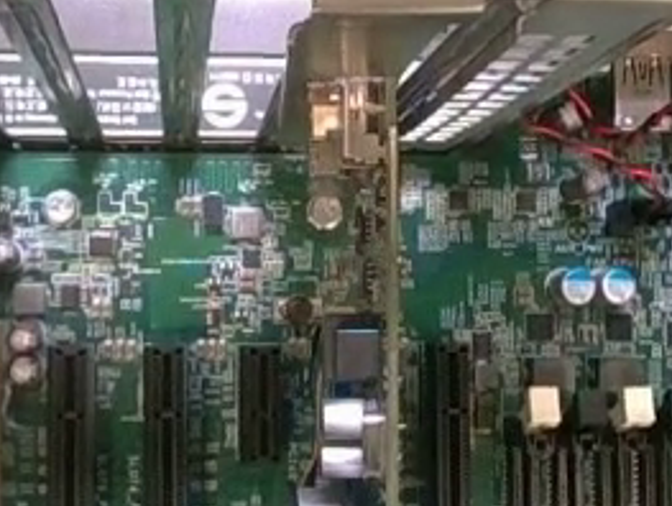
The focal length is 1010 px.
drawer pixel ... No drawer visible.
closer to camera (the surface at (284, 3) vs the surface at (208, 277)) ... The surface at (284, 3).
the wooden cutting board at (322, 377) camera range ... Not in view.
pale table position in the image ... Pale table not found.
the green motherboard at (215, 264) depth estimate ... 8.8 in.
